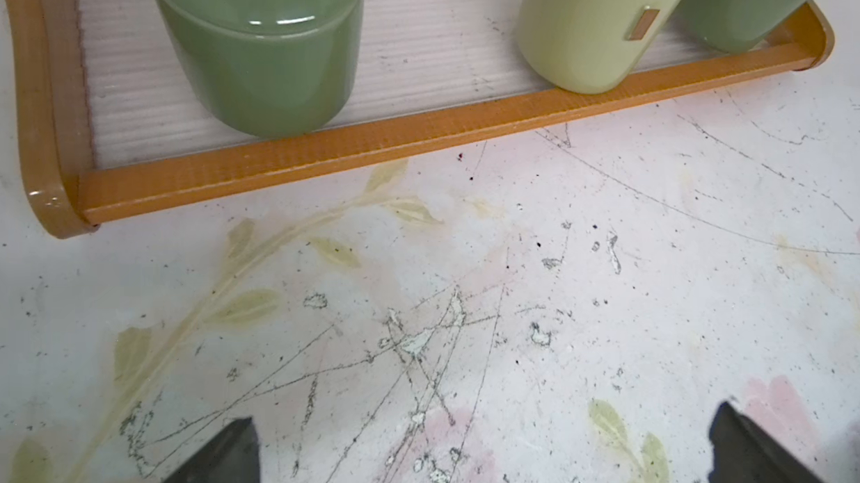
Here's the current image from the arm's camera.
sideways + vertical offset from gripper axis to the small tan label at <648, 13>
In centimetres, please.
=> 7.9 right, then 5.2 up
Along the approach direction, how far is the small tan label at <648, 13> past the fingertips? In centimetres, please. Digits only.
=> 17.9
